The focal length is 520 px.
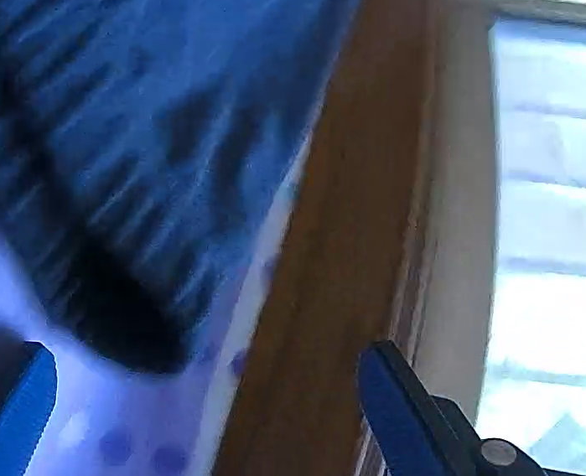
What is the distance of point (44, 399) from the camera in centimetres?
10.4

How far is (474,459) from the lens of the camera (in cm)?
7.8

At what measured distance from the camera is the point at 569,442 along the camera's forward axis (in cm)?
37.4

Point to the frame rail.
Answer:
[326,286]

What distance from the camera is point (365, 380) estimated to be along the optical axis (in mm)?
114

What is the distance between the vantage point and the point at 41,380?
10.5 centimetres

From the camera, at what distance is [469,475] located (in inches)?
2.95

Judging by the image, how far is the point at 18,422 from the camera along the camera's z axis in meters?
0.086

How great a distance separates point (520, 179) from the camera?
0.547 m
